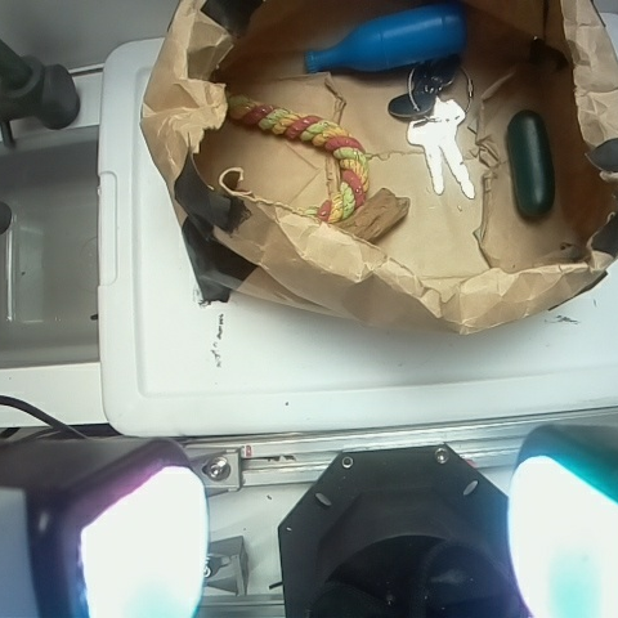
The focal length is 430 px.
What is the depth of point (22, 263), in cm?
30.4
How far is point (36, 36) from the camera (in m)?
0.29
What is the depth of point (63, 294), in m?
0.30
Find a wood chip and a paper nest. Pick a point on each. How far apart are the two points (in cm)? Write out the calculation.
Wood chip: at (379, 215), depth: about 28.4 cm
Paper nest: at (468, 303), depth: about 18.5 cm
Offset in the image plane: about 6.8 cm
Depth offset = 28.4 - 18.5 = 9.9 cm
Total distance = sqrt(offset in the image plane^2 + depth offset^2) = sqrt(6.8^2 + 9.9^2) = 12.0 cm
